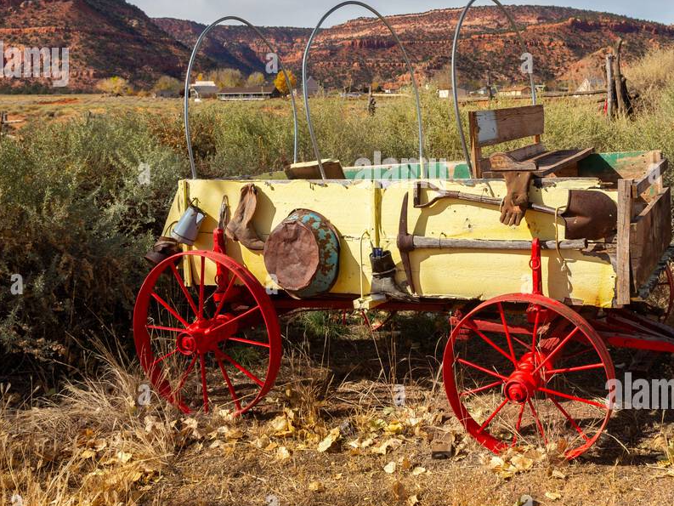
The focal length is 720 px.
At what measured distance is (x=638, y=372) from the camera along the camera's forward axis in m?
4.17

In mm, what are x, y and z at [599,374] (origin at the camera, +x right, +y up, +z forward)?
(1622, -752, 4346)

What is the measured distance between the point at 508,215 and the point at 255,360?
224 centimetres

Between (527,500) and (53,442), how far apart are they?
236 centimetres

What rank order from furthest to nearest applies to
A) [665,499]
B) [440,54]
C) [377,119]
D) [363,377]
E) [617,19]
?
[617,19] → [440,54] → [377,119] → [363,377] → [665,499]

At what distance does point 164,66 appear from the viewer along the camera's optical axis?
193ft

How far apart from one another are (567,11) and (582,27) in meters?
7.39

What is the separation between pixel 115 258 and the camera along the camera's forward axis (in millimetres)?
4747

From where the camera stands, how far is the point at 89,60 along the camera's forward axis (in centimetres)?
5440

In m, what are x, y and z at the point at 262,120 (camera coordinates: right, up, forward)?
(-0.98, 1.76, 9.54)

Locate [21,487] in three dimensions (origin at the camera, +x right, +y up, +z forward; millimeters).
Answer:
(-1403, -1046, 3413)

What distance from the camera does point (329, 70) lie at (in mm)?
42429

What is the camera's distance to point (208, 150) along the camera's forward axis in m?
9.02

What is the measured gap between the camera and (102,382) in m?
4.25

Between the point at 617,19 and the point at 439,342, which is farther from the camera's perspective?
the point at 617,19

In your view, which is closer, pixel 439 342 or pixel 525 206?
pixel 525 206

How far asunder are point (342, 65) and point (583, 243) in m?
44.1

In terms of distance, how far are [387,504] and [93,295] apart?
2615 millimetres

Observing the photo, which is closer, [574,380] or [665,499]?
[665,499]

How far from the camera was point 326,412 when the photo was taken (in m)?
4.02

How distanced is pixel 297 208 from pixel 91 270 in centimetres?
167

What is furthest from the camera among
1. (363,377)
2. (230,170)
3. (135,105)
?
(135,105)

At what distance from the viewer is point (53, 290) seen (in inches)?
182
